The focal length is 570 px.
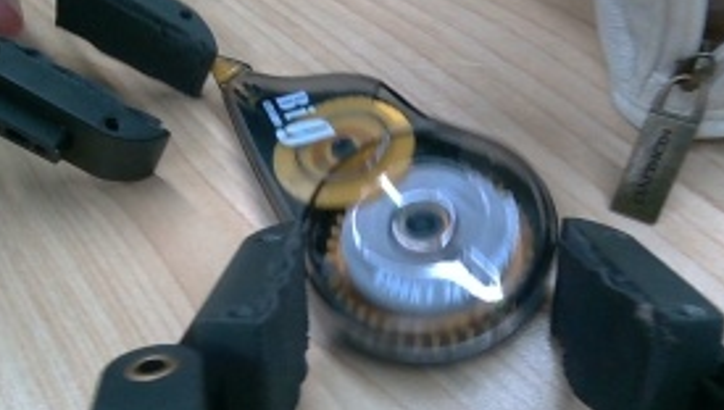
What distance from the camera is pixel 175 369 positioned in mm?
63

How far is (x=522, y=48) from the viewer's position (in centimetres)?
15.2

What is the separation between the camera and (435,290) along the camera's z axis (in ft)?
0.288

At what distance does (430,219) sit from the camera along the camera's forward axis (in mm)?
94

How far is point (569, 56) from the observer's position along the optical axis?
147 millimetres

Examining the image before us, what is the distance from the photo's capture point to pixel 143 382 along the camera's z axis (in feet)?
0.198

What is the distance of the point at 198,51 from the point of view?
0.146m

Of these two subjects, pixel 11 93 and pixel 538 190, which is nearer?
pixel 538 190

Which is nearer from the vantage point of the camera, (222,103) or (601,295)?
(601,295)

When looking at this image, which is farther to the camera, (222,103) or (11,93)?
(222,103)

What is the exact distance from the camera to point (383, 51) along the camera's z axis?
0.528 feet

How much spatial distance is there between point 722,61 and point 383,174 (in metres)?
0.067

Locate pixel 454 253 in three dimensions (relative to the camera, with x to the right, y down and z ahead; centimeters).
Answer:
(1.5, 0.8, 9.0)

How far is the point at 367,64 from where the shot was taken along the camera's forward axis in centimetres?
15.9

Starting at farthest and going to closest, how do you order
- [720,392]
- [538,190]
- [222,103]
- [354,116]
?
[222,103], [354,116], [538,190], [720,392]

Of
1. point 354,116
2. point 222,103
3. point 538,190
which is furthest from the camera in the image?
point 222,103

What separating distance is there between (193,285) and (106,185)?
43 mm

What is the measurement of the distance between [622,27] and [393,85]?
0.058m

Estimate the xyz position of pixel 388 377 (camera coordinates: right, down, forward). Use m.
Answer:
(0.005, 0.033, 0.108)

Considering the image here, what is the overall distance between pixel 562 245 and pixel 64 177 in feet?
0.425

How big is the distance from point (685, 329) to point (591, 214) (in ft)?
0.200

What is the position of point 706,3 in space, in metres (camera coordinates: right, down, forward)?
(0.062, -0.036, 0.102)
